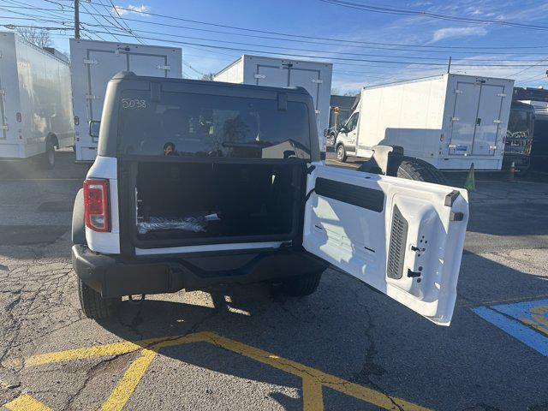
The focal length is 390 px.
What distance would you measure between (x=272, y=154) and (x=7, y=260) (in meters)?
3.86

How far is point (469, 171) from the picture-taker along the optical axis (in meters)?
12.5

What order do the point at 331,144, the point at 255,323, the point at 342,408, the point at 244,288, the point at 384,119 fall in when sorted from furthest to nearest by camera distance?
the point at 331,144
the point at 384,119
the point at 244,288
the point at 255,323
the point at 342,408

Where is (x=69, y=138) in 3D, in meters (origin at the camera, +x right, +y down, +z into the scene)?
(-7.94, -2.61, 15.30)

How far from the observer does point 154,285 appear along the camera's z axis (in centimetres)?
299

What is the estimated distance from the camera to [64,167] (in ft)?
45.5

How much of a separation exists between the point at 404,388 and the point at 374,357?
0.41 metres

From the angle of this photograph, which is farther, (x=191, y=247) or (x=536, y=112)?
(x=536, y=112)

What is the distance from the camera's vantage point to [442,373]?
3.08 m

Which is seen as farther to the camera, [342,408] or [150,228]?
[150,228]

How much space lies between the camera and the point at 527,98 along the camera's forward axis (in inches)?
666

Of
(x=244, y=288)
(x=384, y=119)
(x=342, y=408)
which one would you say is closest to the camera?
(x=342, y=408)

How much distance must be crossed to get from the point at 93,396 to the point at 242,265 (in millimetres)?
1385

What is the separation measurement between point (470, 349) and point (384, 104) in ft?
43.9

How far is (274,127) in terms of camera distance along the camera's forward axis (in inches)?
140

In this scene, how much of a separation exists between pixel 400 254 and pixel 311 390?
3.84 feet

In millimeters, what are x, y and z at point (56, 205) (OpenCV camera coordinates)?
(-4559, -9, 8266)

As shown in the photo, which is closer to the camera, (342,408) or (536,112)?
(342,408)

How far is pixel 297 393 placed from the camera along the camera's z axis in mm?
2777

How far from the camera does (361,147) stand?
16.8m

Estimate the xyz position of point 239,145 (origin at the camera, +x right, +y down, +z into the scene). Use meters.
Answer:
(-0.30, -0.51, 3.35)

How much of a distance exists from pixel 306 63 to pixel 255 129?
8.44 m

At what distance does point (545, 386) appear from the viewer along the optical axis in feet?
9.70
